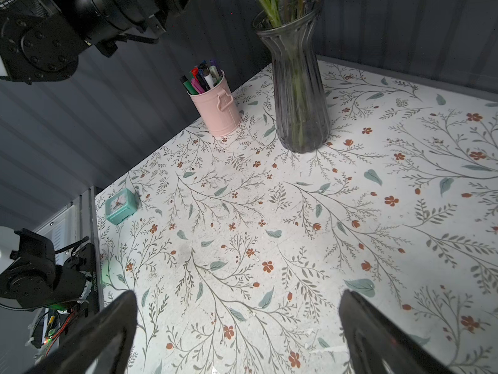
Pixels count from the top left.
| the vase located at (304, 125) left/right of gripper | Right. |
| the vase approach depth from the jaw tips | 30.5 cm. |
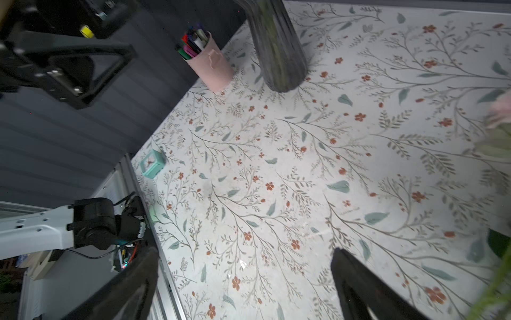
| the vase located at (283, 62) left/right of gripper | Right. |
| the vase approach depth from the jaw tips | 34.4 cm. |
